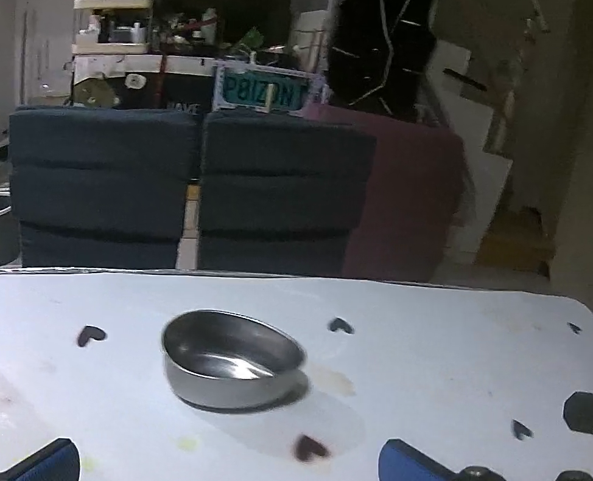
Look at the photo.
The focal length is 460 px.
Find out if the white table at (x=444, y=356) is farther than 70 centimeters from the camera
no
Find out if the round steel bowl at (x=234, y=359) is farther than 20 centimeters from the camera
yes
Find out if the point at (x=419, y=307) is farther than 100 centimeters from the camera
no
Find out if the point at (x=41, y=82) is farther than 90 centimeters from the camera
yes
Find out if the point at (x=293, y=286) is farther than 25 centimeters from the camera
yes
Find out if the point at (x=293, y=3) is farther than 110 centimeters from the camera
yes
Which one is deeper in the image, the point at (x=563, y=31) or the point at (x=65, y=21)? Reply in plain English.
Of the point at (x=65, y=21) and the point at (x=563, y=31), the one sitting further away is the point at (x=563, y=31).
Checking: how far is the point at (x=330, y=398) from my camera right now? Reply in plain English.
The point at (x=330, y=398) appears at a camera distance of 38.4 centimeters.
